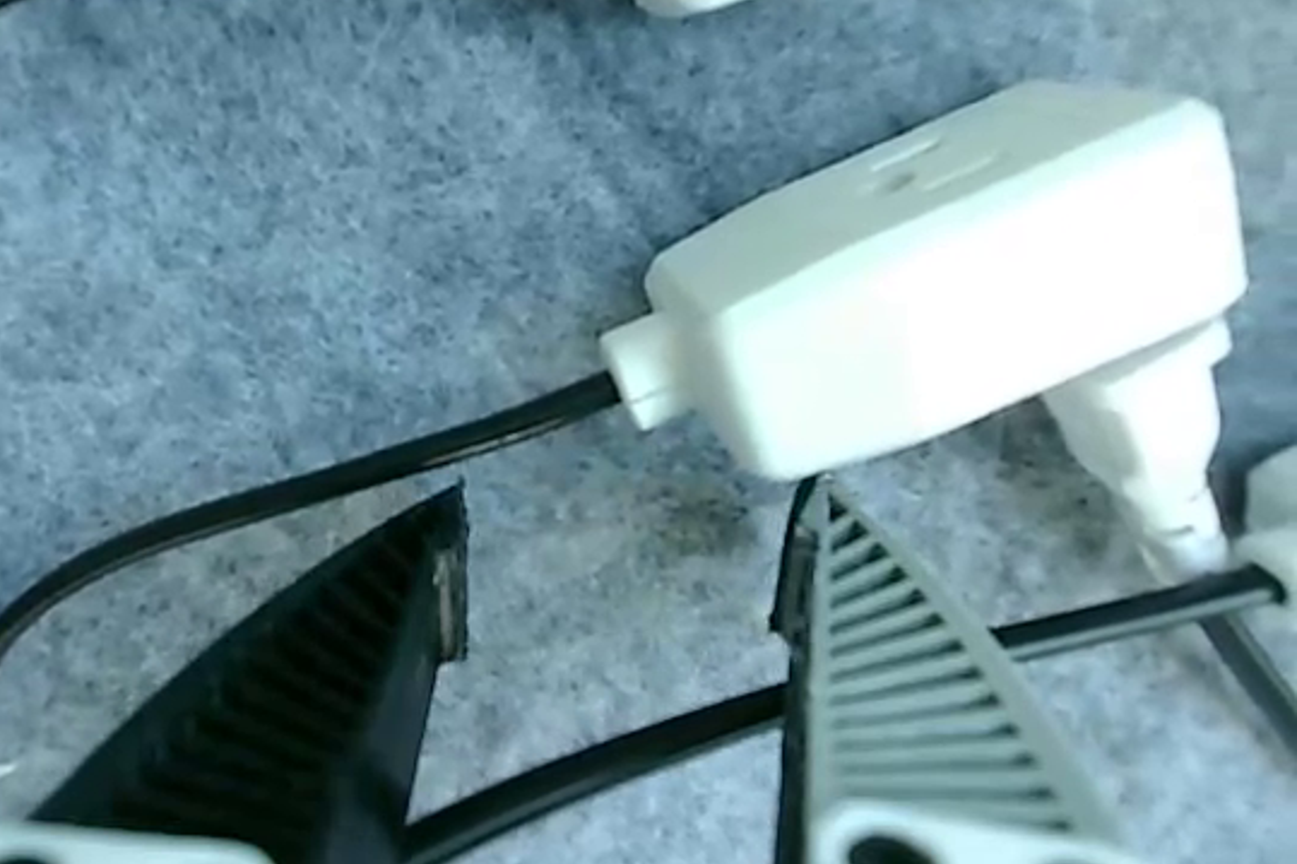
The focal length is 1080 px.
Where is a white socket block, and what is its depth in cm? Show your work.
Location: (961, 311)
Endpoints: (628, 408), (1228, 153)
Size in the image = sqrt((1228 - 628)^2 + (408 - 153)^2) = 652 px
Physical size ≈ 5.6 cm
Distance = focal length * physical size / size in the image = 1080 * 5.6 / 652 = 9.3 cm
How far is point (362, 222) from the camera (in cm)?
11.7
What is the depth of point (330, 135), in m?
0.114
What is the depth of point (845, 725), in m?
0.089
